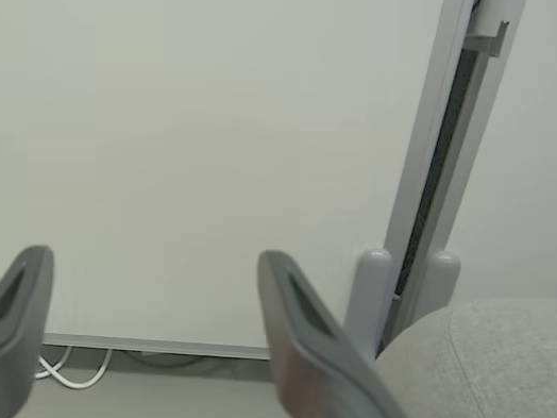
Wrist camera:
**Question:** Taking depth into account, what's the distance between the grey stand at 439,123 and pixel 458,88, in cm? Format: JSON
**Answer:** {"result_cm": 3.9}

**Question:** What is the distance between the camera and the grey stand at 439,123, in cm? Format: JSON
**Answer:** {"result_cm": 61.3}

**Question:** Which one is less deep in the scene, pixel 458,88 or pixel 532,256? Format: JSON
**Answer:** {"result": "pixel 458,88"}

